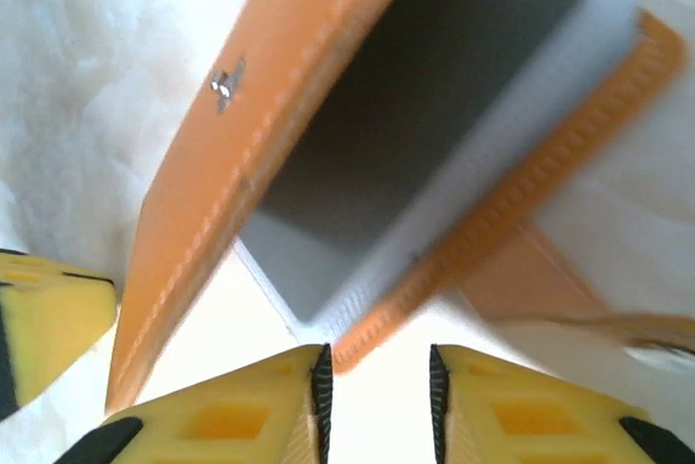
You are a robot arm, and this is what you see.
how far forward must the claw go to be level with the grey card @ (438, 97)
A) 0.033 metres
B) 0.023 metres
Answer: A)
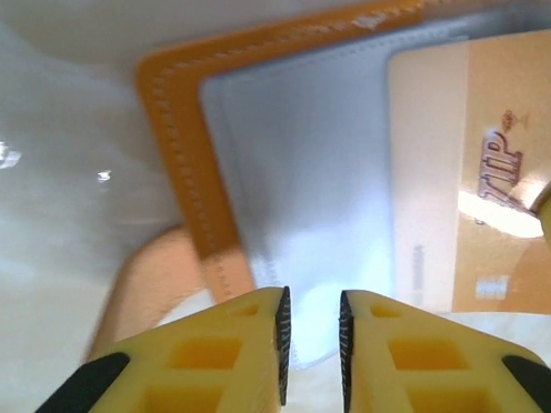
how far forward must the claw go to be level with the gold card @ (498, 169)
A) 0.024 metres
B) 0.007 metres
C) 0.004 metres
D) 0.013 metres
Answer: A)
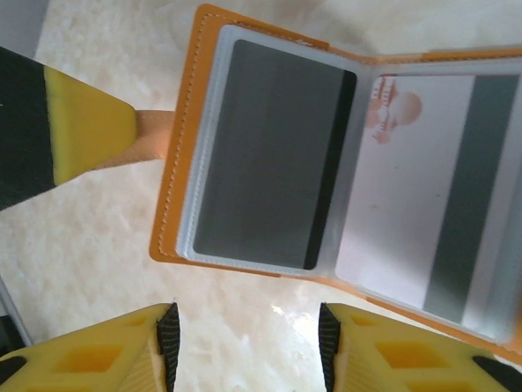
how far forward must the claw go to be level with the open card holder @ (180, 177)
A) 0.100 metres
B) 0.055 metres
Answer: B)
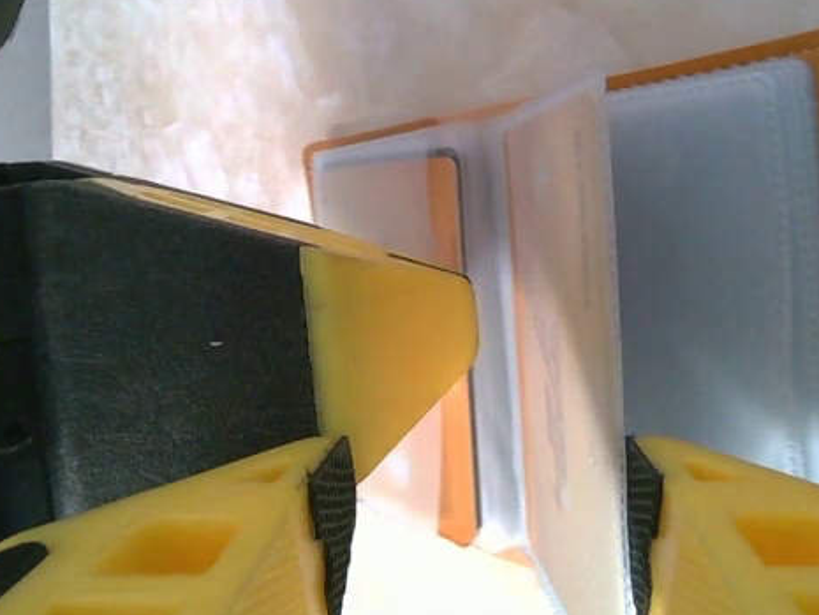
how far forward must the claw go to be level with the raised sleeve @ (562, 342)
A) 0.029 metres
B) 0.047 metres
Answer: A)
